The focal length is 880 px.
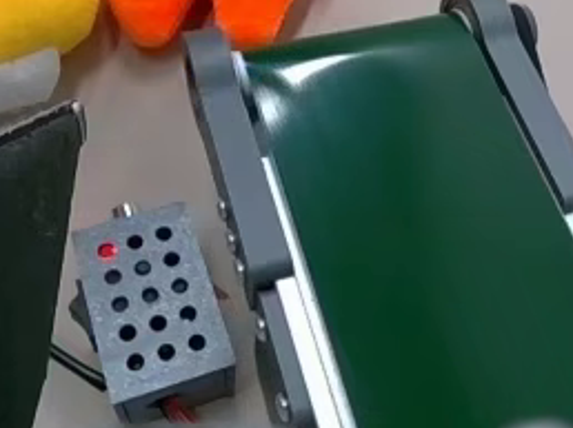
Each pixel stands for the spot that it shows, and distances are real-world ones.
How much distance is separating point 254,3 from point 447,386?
0.170 metres

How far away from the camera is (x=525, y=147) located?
0.269 metres

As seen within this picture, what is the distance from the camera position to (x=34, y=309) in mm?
84

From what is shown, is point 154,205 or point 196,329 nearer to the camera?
point 196,329

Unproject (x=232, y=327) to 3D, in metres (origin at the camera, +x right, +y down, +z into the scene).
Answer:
(-0.018, 0.037, 0.299)

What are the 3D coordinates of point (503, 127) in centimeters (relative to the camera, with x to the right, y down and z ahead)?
(6.8, -2.7, 27.2)

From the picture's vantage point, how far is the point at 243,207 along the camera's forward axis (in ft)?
0.818

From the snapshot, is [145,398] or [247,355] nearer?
[145,398]

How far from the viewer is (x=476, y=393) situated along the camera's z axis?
234mm

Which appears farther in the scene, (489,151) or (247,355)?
(247,355)

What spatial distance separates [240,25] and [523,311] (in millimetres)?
157

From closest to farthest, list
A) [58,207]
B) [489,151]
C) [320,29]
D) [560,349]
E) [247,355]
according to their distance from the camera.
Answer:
1. [58,207]
2. [560,349]
3. [489,151]
4. [247,355]
5. [320,29]

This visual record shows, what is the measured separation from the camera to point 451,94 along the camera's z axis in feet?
0.908

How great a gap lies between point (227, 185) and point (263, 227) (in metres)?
0.016

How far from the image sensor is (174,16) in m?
0.336

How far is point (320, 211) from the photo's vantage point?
25.4 centimetres

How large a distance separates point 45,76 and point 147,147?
46 millimetres

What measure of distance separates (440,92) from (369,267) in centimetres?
6.6

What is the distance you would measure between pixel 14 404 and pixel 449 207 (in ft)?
0.634

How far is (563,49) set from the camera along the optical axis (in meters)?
0.364

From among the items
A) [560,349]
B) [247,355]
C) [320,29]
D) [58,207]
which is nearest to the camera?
[58,207]

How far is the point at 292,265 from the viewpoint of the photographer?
243 millimetres

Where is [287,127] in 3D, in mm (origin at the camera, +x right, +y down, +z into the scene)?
(0, -27, 267)
